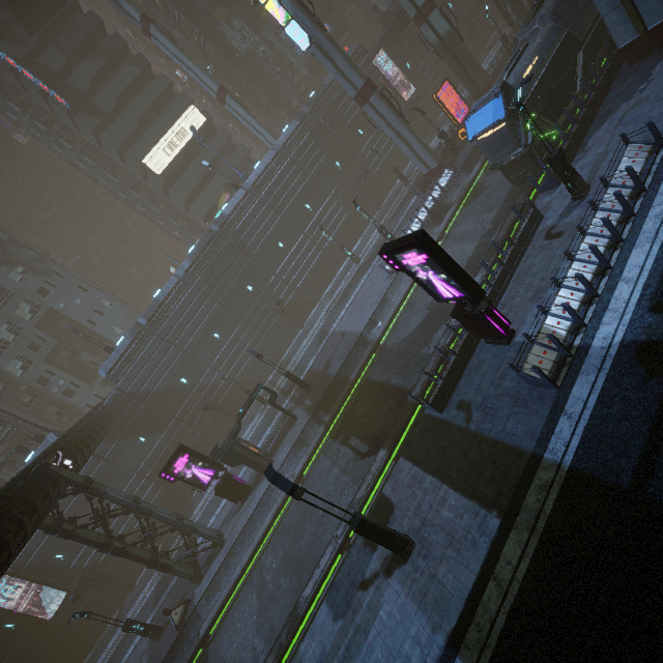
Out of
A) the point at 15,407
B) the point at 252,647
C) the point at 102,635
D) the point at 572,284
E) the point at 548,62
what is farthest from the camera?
the point at 15,407

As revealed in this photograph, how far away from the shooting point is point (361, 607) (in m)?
11.5

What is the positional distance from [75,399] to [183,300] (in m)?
22.5

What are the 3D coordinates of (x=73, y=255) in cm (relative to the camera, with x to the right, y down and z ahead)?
(-4785, -1410, 6138)

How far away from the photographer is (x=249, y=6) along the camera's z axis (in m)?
46.6

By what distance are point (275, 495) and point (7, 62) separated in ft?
175

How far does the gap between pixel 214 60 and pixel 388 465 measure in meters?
62.7

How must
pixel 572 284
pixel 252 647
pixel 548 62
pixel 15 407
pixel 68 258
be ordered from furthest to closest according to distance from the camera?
pixel 68 258, pixel 15 407, pixel 548 62, pixel 252 647, pixel 572 284

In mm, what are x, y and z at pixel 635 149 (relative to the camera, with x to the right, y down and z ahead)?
(11902, -7117, 12977)

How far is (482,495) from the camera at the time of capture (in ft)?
34.2

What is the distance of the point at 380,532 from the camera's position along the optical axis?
10719mm

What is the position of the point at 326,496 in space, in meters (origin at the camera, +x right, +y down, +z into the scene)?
(-0.26, 9.15, 18.36)

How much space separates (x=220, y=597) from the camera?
1956 cm

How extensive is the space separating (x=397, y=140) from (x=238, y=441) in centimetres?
2836

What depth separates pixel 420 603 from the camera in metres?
10.0

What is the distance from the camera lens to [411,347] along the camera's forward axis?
20266 mm

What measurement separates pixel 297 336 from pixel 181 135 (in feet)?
101

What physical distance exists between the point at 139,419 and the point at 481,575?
32.1m

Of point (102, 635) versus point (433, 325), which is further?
point (102, 635)

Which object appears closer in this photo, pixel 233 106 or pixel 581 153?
pixel 581 153

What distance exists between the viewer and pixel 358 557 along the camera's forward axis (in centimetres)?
1281

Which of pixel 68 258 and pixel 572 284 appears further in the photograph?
pixel 68 258

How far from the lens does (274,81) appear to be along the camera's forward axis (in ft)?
157
